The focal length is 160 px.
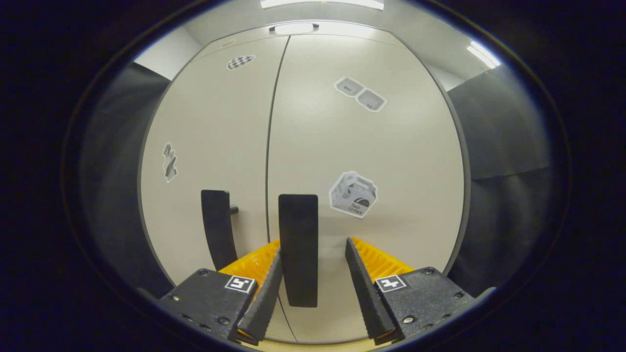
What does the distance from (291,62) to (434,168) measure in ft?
0.812

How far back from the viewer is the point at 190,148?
15.0 centimetres

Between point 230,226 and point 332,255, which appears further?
point 332,255

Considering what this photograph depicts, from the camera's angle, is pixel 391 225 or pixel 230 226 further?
pixel 391 225

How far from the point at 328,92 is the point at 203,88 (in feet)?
0.634

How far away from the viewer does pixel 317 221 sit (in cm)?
11.2

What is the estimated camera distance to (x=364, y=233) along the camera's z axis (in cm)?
14.9

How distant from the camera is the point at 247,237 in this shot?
0.148m

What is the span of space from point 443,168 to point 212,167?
285mm

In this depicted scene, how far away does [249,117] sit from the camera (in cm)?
15.4

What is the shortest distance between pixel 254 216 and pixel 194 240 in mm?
106

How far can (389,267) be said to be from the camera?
0.275 feet

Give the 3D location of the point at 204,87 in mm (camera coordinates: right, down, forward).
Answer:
(-170, -163, 154)

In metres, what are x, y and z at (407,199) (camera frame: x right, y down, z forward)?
(0.104, 0.024, 0.151)

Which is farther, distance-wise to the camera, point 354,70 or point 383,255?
point 354,70

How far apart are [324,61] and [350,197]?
8.19 inches

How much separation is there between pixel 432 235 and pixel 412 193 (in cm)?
7.9

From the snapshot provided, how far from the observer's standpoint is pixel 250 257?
0.103 m

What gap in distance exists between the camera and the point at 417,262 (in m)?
0.148

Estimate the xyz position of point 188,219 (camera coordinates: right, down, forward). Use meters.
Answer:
(-0.159, 0.057, 0.145)

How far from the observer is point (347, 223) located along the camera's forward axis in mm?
149
